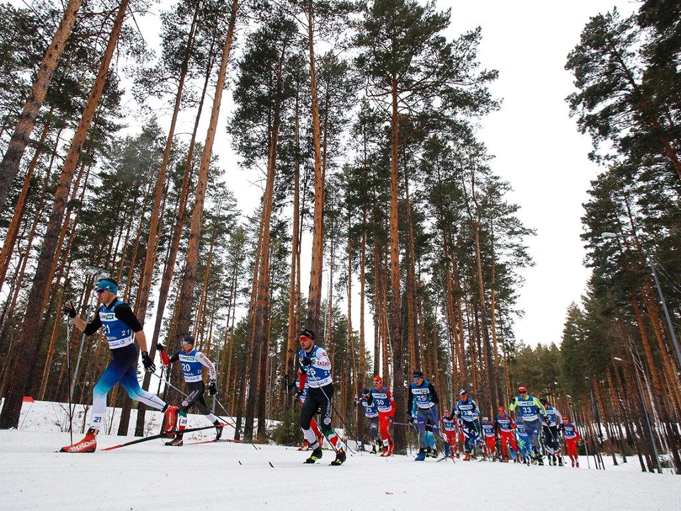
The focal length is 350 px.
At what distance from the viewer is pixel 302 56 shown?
1668 centimetres

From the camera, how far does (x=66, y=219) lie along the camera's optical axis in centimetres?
1834

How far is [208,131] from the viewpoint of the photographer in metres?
12.0

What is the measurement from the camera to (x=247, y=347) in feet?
80.0

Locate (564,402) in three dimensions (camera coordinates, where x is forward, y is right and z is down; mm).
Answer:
(58752, 36376, 24033)

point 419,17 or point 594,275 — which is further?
point 594,275

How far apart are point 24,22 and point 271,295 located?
953 inches

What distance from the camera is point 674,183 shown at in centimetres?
1717

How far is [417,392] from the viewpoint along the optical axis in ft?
34.4

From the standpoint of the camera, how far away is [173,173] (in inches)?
868

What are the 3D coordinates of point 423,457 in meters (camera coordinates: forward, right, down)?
(9.04, 2.11, 5.16)

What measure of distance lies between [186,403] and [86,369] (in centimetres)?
2656

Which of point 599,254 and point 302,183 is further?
point 599,254

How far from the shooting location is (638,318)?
25.2 m

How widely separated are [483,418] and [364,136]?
1593cm

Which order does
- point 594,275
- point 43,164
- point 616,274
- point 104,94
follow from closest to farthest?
point 104,94 → point 43,164 → point 616,274 → point 594,275

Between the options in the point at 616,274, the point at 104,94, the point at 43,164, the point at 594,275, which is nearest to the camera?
the point at 104,94

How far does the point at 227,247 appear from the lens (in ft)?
101

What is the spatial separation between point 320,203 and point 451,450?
9356mm

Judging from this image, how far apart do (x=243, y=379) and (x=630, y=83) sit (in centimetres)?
2550

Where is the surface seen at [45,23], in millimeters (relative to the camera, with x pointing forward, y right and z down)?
(10106, -8872, -6964)

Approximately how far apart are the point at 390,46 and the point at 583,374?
4171cm

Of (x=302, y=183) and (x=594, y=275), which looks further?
(x=594, y=275)
